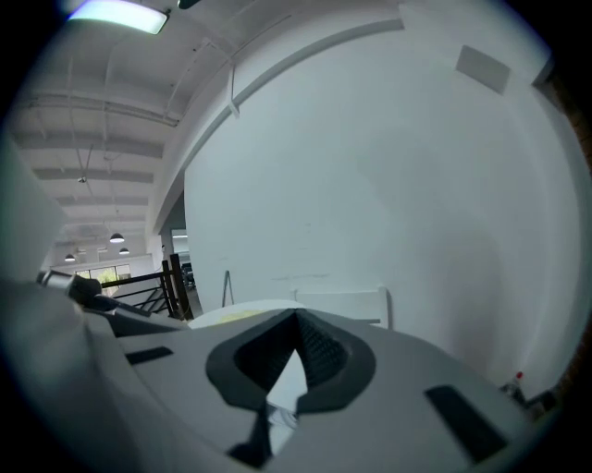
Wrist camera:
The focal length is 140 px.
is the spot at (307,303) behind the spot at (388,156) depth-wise Yes.
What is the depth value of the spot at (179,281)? Roughly 75.2 in from the viewpoint.
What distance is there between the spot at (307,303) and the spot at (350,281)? ~7.4 in
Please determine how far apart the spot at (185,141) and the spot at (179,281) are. Roughly 83.4 in in a straight line.
